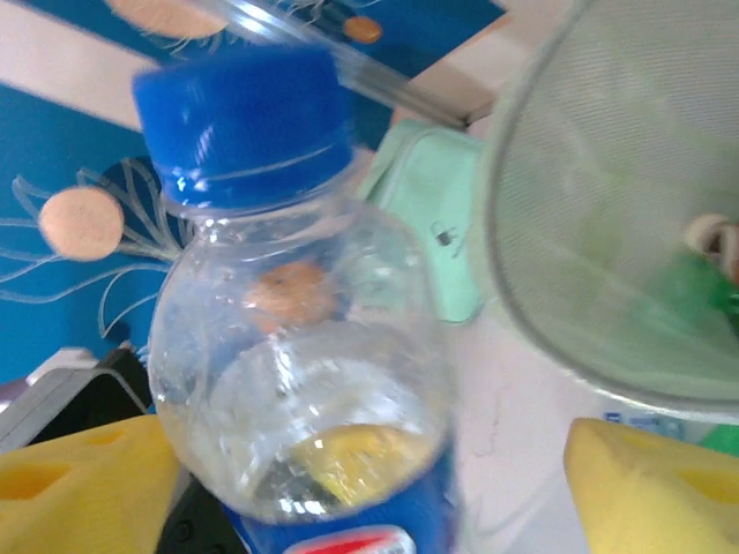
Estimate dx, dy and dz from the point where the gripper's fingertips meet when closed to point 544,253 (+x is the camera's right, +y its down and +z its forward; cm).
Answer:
(12.0, -5.0, 21.6)

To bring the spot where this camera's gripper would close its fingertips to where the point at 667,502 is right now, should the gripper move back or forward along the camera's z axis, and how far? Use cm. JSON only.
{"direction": "back", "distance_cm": 2.9}

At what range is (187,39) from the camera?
694 mm

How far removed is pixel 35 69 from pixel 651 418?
2.770 ft

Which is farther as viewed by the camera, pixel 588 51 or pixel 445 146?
pixel 445 146

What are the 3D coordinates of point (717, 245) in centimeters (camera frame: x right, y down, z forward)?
(27.9, -2.5, 35.7)

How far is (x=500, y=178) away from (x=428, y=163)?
271 millimetres

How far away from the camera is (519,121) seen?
311mm

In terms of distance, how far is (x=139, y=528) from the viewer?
0.262ft

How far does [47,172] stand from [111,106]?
12.8 centimetres

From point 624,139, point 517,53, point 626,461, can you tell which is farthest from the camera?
point 517,53

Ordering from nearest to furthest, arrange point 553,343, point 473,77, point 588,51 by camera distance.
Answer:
point 553,343
point 588,51
point 473,77

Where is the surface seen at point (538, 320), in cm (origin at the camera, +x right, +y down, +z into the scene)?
(9.8, 2.5, 25.9)

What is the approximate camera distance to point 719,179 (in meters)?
0.372

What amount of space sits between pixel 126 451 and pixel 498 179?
0.946 ft

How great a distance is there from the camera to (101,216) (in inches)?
25.43

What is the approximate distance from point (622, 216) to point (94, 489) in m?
0.385

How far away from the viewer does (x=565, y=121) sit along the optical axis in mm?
317

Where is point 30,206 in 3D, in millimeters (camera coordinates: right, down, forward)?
(-457, -97, 610)

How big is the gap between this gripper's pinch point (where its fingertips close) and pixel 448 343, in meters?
0.681

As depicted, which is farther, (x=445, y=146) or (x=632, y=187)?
(x=445, y=146)

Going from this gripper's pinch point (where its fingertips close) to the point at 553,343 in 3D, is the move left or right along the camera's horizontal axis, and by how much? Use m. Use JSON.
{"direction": "right", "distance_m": 0.098}

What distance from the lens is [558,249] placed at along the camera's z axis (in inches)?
12.52

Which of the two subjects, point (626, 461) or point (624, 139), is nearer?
point (626, 461)

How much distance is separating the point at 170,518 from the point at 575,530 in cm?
48.5

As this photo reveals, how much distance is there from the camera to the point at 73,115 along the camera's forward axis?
0.632m

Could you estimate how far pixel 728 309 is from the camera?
37.9 cm
